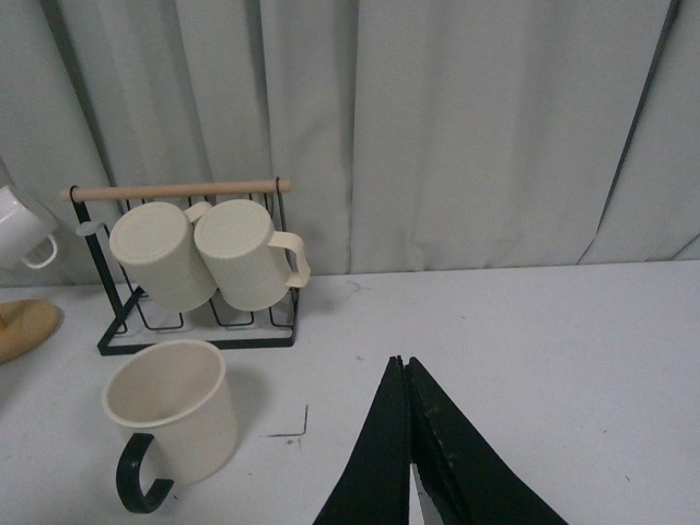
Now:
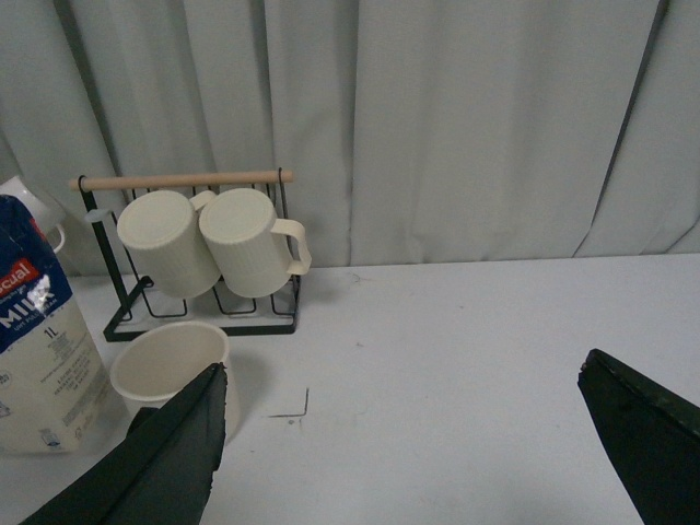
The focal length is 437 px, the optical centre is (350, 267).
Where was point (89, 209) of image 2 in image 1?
[81, 221]
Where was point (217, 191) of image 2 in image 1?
[213, 202]
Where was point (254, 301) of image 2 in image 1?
[252, 313]
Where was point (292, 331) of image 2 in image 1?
[291, 344]
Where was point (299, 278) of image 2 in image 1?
[297, 289]
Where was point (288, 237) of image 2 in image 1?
[286, 251]
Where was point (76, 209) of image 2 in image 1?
[68, 219]
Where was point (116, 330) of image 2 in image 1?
[110, 344]
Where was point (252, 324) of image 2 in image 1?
[249, 337]
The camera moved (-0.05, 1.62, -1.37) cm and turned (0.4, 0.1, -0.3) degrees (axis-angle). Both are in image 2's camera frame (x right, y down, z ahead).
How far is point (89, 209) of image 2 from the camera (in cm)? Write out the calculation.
Match in image 1: (81, 221)
Lens distortion: small
Without the rotation = (81, 221) rotated by (-0.4, -0.1, 0.3) degrees = (80, 223)
Disparity in y = 223 − 209 = 14 px
Pixels from centre = 223 − 267 = -44 px
Depth = (focal length × move down − pixels from centre × move ahead) ÷ disparity = (437 × 1.62 − (-44) × (-1.37)) ÷ 14 = (707.94 − 60.28) ÷ 14 = 647.66 ÷ 14 = 46.3 cm
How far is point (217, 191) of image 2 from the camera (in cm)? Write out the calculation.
Match in image 1: (213, 202)
Lens distortion: small
Without the rotation = (213, 202) rotated by (-0.4, -0.1, 0.3) degrees = (213, 204)
Disparity in y = 204 − 191 = 13 px
Pixels from centre = 204 − 267 = -63 px
Depth = (focal length × move down − pixels from centre × move ahead) ÷ disparity = (437 × 1.62 − (-63) × (-1.37)) ÷ 13 = (707.94 − 86.31) ÷ 13 = 621.63 ÷ 13 = 47.8 cm
